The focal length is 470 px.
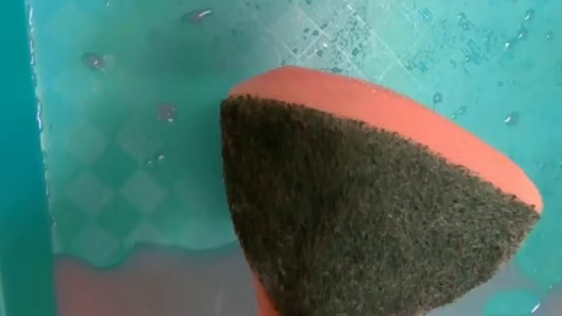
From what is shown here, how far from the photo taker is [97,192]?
0.166m

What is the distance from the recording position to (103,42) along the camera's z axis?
0.159 metres

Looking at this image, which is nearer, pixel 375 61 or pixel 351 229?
pixel 351 229

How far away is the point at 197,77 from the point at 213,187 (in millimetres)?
38

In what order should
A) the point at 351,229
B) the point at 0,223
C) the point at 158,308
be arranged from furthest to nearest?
the point at 158,308 → the point at 0,223 → the point at 351,229

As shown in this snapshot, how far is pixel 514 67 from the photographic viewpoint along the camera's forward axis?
6.65 inches

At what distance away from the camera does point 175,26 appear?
15.9 centimetres

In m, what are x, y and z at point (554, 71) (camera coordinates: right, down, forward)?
(0.103, -0.033, 0.170)

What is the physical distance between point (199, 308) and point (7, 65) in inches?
4.00

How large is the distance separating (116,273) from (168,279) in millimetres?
18

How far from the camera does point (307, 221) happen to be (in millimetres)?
76

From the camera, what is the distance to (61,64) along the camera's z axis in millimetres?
159

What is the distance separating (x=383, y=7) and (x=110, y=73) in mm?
94

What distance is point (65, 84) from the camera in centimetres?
16.0

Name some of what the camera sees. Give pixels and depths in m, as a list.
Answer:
- sponge (362, 226): 0.074 m

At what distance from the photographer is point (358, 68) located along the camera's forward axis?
0.542 feet

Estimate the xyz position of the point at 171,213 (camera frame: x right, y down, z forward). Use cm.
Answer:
(-3.8, 2.0, 16.9)

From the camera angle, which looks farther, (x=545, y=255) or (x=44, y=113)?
(x=545, y=255)
